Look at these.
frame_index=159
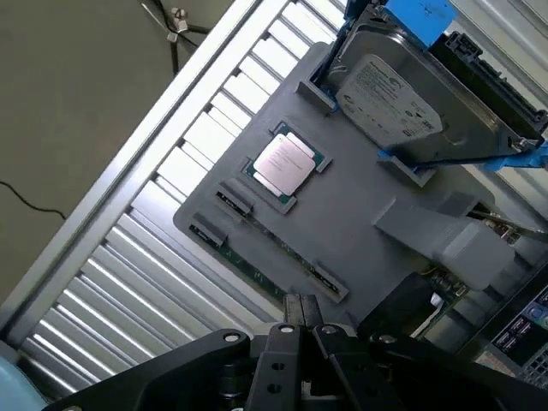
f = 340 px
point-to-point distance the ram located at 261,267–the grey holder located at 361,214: 10 centimetres
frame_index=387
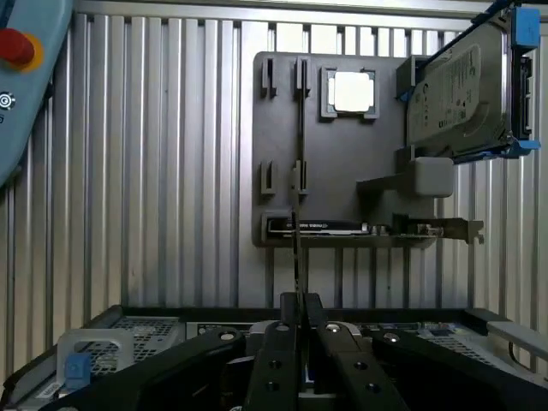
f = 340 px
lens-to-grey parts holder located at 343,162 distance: 38 centimetres
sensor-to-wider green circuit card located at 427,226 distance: 32 centimetres
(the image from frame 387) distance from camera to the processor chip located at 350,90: 36 centimetres
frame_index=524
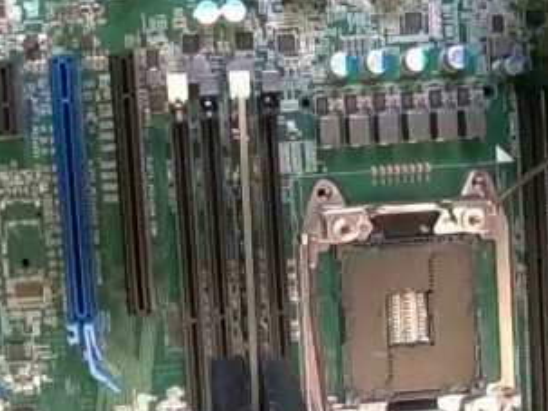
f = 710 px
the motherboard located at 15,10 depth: 24 centimetres
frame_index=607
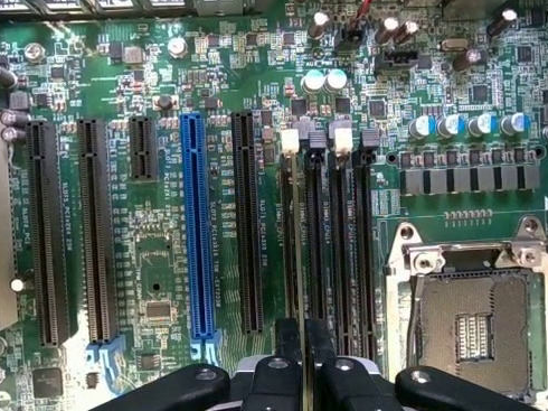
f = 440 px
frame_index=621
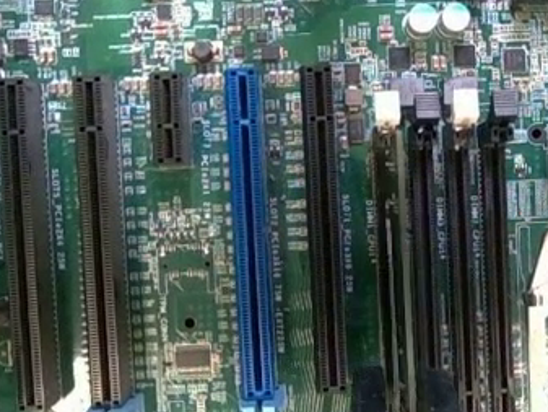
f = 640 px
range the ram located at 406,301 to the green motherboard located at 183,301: 6 centimetres
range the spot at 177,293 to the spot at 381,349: 6 centimetres
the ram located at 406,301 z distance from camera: 18 centimetres
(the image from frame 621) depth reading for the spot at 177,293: 19 centimetres
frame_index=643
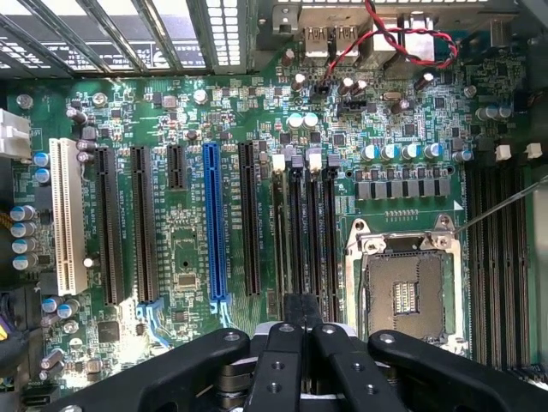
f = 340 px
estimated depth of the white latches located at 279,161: 19 centimetres
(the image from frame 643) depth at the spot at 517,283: 22 centimetres
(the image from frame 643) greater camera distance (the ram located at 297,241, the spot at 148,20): the ram located at 297,241
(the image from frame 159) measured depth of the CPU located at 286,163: 28 centimetres
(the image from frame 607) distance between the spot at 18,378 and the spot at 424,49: 22 centimetres
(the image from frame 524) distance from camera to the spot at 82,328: 24 centimetres
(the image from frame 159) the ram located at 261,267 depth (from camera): 31 centimetres
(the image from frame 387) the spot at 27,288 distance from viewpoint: 36 centimetres
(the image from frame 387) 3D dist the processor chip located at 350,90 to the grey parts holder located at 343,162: 8 centimetres
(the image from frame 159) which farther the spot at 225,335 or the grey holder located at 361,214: the grey holder located at 361,214
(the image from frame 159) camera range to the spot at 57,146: 111 centimetres
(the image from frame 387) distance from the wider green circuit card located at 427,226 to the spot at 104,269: 34 centimetres
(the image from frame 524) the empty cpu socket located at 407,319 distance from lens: 27 centimetres
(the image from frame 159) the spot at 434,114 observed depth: 18 centimetres
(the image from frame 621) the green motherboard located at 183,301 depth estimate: 19 centimetres
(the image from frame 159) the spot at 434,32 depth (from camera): 14 centimetres
